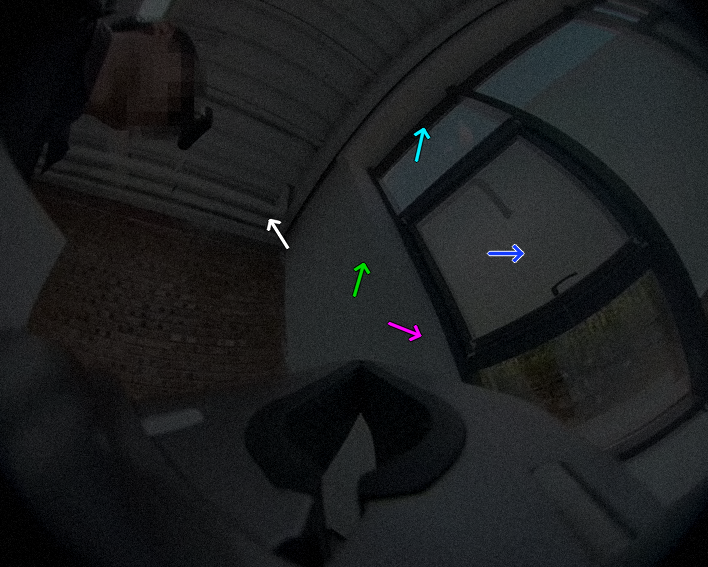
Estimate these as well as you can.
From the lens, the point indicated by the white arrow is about 150 centimetres away.
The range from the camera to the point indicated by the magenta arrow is 57 centimetres.
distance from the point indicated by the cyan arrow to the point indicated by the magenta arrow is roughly 142 centimetres
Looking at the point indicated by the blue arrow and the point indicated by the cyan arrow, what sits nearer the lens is the point indicated by the blue arrow.
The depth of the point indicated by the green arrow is 83 centimetres.
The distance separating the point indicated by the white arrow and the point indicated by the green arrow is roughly 115 centimetres.
